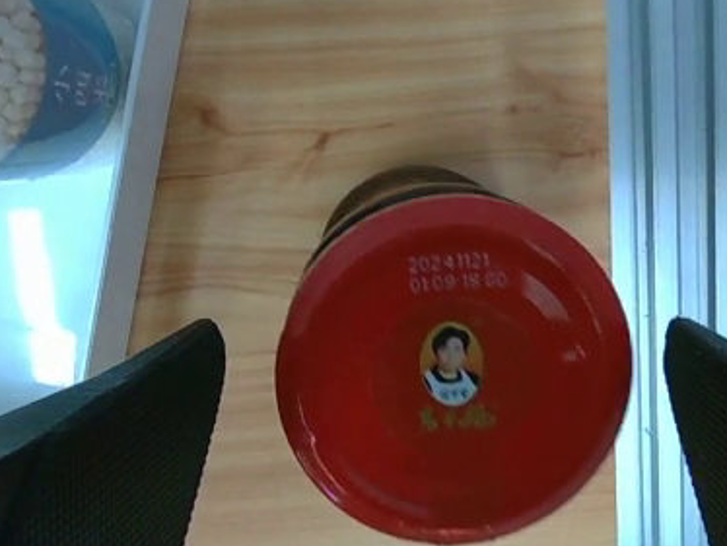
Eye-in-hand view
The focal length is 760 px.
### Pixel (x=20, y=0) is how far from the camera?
About 6.4 in.

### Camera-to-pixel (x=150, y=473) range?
I'd estimate 4.6 in.

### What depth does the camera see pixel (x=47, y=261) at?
Around 10.5 in.

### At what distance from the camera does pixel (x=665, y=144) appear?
10.9 in or so.

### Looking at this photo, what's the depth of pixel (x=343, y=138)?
Its depth is about 10.2 in.

